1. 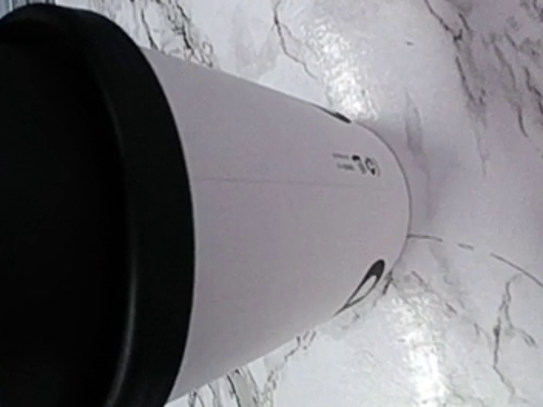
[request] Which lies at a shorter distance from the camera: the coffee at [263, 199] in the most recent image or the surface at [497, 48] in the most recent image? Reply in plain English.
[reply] The coffee at [263, 199] in the most recent image, it seems.
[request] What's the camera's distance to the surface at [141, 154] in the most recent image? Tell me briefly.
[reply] Roughly 7.1cm from the viewpoint.
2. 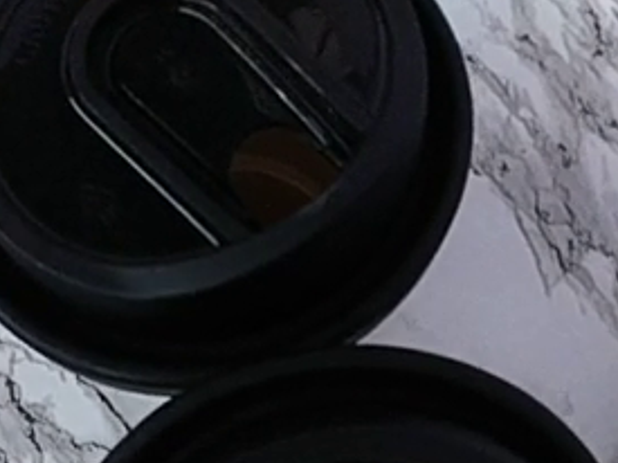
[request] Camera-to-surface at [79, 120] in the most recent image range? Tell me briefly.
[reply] Close to 10.8cm.
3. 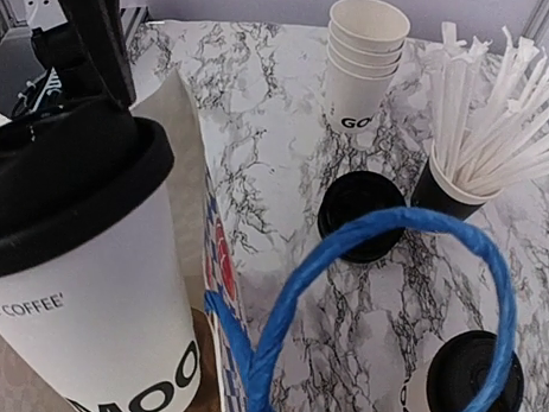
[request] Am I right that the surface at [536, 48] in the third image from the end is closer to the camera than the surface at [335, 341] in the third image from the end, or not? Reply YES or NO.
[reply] YES
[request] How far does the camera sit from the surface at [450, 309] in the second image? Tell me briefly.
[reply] Estimated at 22.3cm.
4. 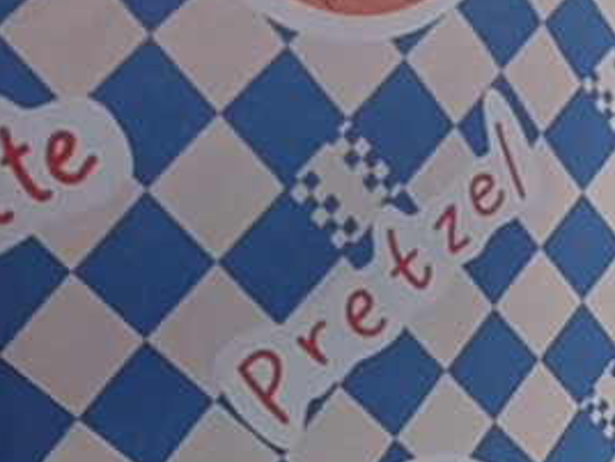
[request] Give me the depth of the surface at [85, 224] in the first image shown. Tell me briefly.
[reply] 6.8cm.
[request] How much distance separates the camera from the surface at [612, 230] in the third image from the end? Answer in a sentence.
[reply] It's about 23.2cm away.
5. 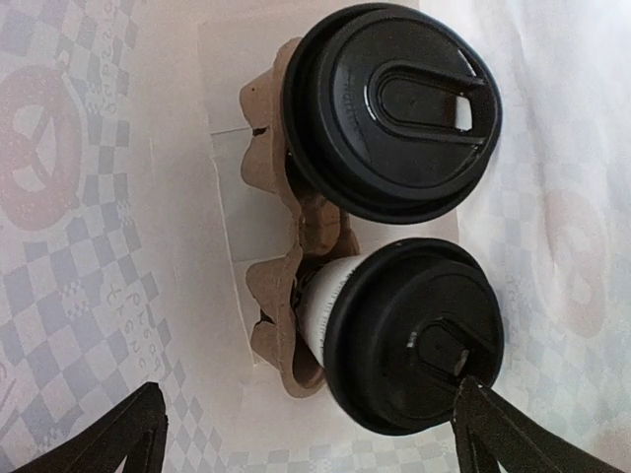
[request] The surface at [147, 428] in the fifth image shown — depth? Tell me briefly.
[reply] 8.0cm, roughly.
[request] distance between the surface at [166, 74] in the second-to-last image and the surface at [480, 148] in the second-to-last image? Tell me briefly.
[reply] Just about 4.7cm.
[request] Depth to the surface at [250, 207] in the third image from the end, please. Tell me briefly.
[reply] 46.2cm from the camera.
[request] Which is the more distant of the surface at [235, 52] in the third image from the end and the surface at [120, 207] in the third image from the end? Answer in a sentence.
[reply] The surface at [235, 52] in the third image from the end is more distant.
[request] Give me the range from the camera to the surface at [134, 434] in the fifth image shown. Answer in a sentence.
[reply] I'd estimate 7.3cm.
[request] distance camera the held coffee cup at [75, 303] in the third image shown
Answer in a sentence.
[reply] It's 9.8cm away.
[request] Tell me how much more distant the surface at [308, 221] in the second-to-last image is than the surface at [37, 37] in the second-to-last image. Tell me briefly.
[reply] Approximately 2.3cm.
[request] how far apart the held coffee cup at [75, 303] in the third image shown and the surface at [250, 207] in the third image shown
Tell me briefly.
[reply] roughly 36.6cm
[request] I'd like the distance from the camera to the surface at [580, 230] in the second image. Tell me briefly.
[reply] About 23.2cm from the camera.
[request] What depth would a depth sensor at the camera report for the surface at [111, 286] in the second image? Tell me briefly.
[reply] 9.9cm or so.
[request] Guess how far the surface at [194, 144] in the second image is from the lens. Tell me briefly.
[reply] Approximately 11.0cm.
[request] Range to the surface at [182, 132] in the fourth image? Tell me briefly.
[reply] Roughly 9.2cm from the viewpoint.
